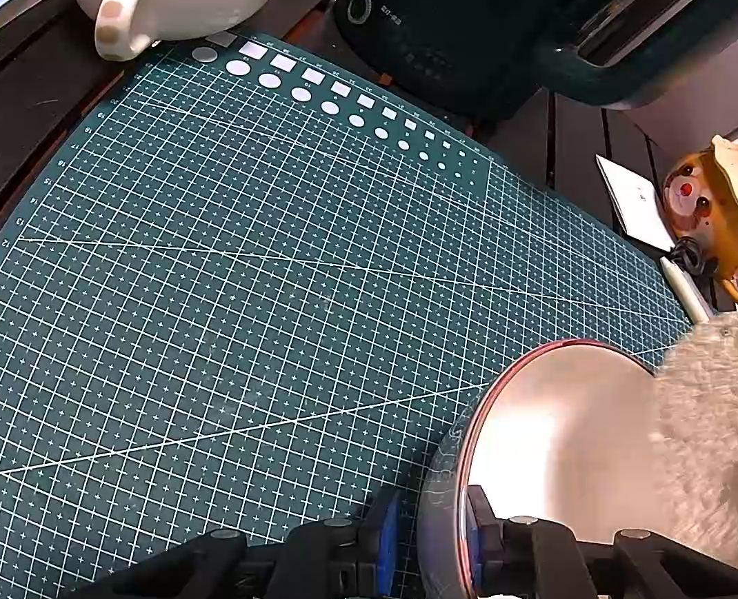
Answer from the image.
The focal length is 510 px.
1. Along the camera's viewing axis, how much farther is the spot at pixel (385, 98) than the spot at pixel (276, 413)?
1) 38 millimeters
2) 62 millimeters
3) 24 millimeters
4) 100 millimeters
4) 100 millimeters
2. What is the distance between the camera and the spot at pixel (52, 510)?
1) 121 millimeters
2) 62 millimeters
1) 121 millimeters
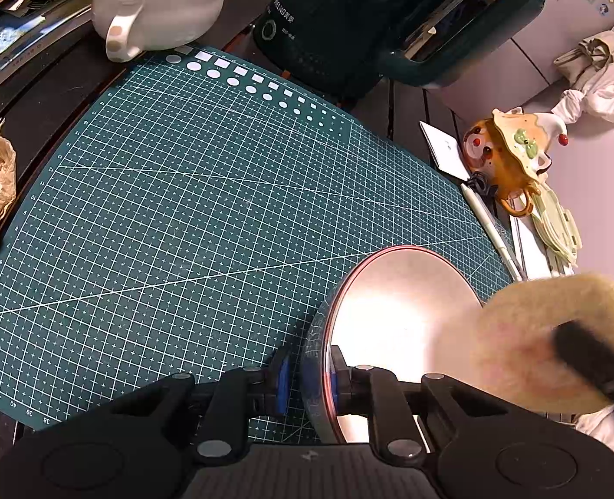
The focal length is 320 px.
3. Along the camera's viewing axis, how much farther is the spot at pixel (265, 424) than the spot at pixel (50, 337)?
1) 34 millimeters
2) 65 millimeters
1) 34 millimeters
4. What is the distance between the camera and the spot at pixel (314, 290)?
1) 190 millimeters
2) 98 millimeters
1) 190 millimeters
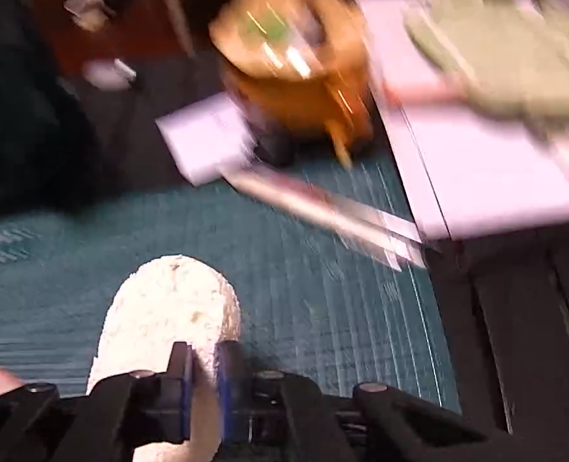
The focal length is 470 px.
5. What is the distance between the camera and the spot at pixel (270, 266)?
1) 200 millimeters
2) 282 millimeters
2) 282 millimeters
